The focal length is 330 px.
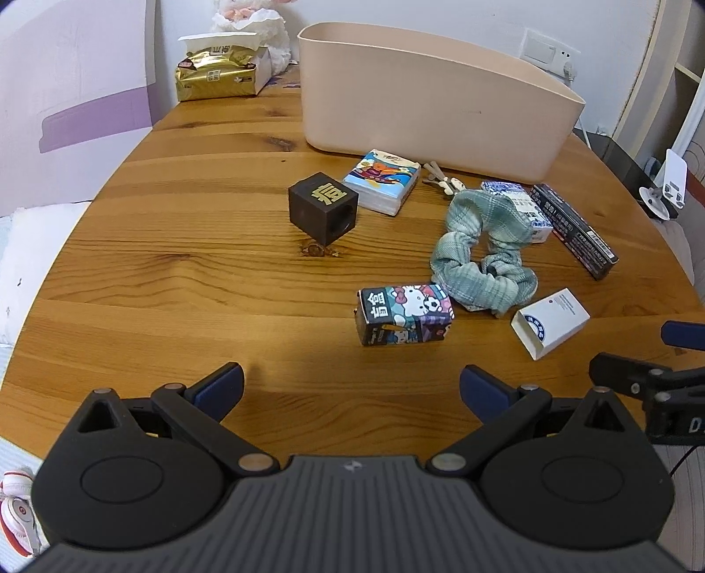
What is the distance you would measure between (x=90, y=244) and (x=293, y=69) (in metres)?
0.495

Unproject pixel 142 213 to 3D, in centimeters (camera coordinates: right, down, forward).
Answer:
(-18.7, -6.5, 24.2)

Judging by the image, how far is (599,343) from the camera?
0.200 meters

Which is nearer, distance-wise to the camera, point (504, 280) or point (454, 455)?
point (454, 455)

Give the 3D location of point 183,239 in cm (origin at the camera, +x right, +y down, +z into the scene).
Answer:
(-13.0, -3.6, 22.6)

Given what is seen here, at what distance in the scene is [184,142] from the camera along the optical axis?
32.1cm

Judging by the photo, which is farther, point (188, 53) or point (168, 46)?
point (168, 46)

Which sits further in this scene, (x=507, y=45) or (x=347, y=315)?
(x=507, y=45)

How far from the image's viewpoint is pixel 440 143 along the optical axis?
0.922ft

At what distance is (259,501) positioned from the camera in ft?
0.157

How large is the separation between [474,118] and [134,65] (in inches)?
24.97

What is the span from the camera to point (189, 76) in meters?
0.374

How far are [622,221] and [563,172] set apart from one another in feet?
0.355

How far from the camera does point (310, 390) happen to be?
0.167 m

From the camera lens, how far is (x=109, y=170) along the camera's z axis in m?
0.573

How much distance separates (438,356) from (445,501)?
14.2cm

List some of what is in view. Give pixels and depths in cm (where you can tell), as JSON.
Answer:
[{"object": "pink bin", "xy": [423, 110], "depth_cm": 25.3}, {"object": "green scrunchie", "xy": [481, 256]}, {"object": "gold tissue pack", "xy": [217, 76], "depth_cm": 37.8}, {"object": "white box", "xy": [551, 322], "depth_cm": 19.0}, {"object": "Hello Kitty box", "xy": [405, 314], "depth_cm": 17.4}, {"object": "dark cube", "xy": [323, 212], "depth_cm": 20.9}]

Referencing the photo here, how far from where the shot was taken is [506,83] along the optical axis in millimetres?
217
